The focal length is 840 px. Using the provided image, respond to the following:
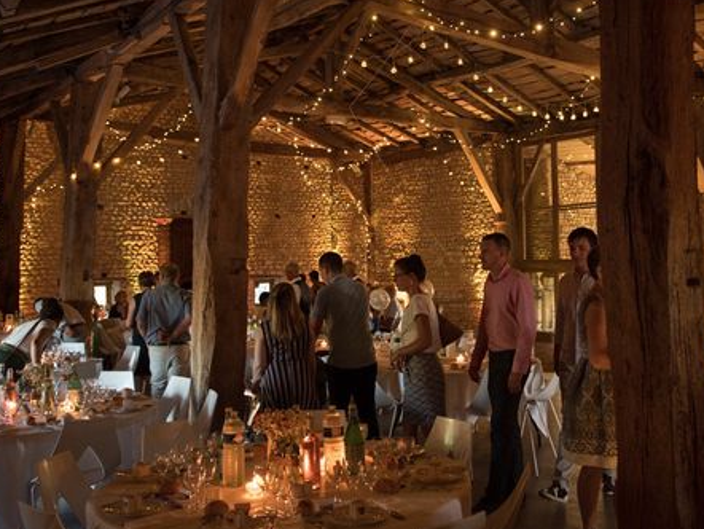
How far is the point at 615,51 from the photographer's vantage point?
3.11 meters

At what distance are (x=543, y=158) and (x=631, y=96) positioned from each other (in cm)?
1219

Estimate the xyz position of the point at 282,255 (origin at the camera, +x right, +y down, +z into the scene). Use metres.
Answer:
(-1.43, -0.19, 17.68)

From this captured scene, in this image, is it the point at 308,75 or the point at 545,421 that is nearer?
the point at 545,421

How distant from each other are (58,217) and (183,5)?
27.3ft

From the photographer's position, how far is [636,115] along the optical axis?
302cm

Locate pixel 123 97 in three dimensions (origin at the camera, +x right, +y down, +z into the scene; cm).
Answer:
(-359, -263, 1350)

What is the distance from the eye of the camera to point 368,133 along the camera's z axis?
17494 mm

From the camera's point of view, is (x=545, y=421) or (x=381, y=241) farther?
(x=381, y=241)

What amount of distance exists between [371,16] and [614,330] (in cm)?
847

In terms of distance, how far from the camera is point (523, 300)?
5084 millimetres

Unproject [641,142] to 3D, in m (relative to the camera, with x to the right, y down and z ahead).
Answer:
(1.06, -0.44, 3.01)

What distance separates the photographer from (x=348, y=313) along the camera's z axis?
5.67 m

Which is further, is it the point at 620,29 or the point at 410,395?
the point at 410,395

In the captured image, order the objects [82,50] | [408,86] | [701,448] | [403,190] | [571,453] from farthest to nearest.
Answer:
[403,190], [408,86], [82,50], [571,453], [701,448]

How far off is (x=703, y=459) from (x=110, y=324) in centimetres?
951

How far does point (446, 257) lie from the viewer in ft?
53.7

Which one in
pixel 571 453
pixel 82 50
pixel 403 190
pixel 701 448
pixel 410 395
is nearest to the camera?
pixel 701 448

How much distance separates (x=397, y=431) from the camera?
799cm

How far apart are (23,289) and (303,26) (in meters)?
6.62

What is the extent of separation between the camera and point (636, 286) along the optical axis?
3024mm

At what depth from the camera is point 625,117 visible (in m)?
3.06

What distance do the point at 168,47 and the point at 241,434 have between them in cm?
856
